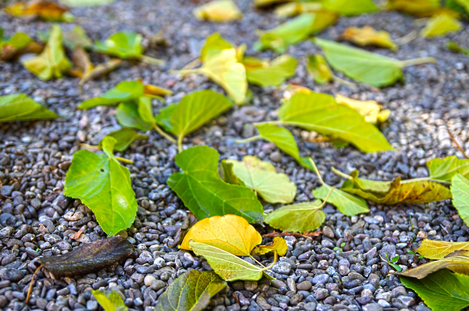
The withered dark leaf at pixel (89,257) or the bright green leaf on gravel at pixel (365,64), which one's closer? The withered dark leaf.
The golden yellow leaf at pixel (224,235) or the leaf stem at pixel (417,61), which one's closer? The golden yellow leaf.
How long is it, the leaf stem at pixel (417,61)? About 3.9 centimetres.
